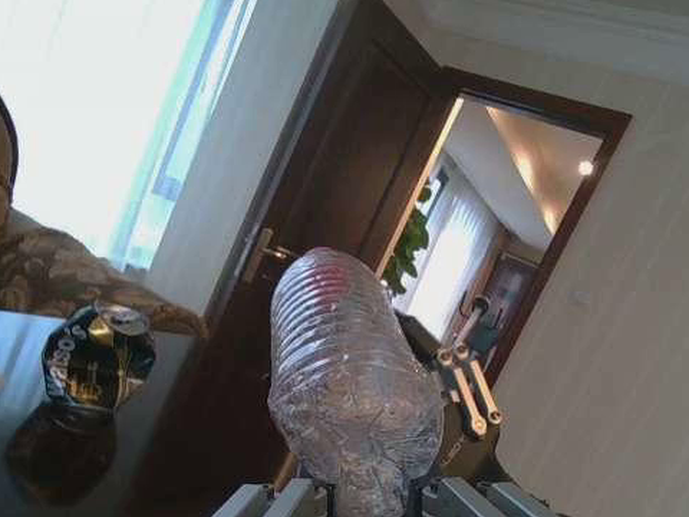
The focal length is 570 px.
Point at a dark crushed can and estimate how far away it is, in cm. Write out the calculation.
Position in the image: (99, 355)
Endpoints: (44, 345), (151, 368)
Apparent span = sqrt((151 - 44)^2 + (368 - 345)^2) = 109 px
True span: about 9.6 cm
Depth = focal length * true span / apparent span = 570 * 9.6 / 109 = 50.2 cm
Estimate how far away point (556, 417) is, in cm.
241.0
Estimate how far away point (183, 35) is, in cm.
275.7
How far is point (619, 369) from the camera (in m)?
2.31
